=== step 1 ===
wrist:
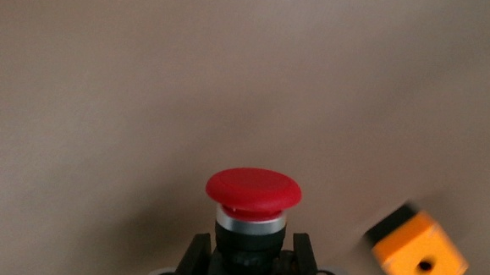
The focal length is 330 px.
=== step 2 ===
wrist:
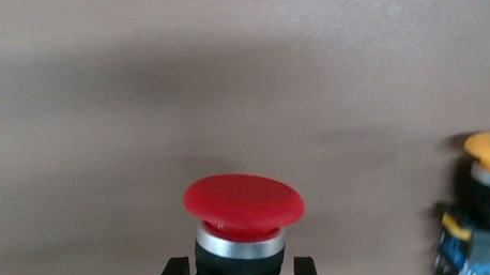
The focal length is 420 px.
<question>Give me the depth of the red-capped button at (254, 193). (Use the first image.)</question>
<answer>About 12.6 centimeters.</answer>
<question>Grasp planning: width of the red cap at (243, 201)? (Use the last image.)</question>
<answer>About 3.8 centimeters.</answer>
